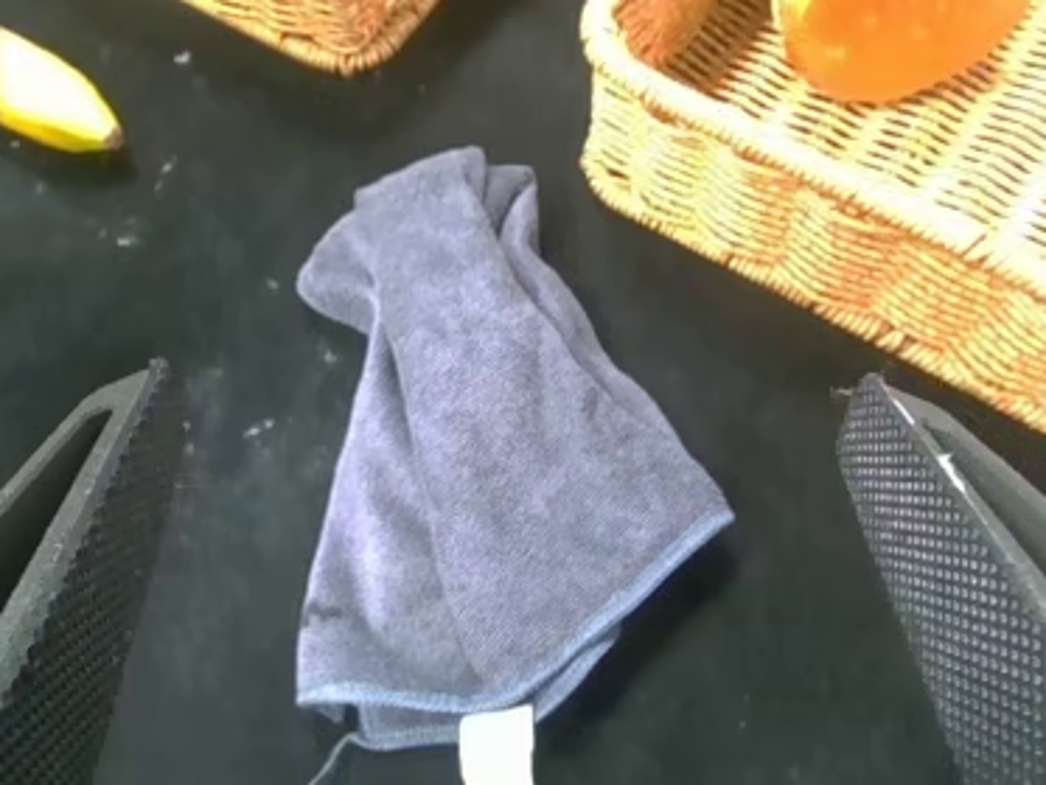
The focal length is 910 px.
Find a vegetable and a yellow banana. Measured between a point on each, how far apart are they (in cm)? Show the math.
Vegetable: pixel (901, 4), depth ≈ 28.4 cm
Yellow banana: pixel (40, 99), depth ≈ 35.9 cm
Gap across the image ≈ 30.4 cm
Depth gap = 35.9 - 28.4 = 7.5 cm
Total distance = √(gap across the image² + depth gap²) = √(30.4² + 7.5²) = 31.3 cm
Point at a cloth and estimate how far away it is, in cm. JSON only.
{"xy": [525, 503], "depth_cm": 27.3}
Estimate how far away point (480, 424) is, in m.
0.273
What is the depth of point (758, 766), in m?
0.261
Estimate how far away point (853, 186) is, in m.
0.245
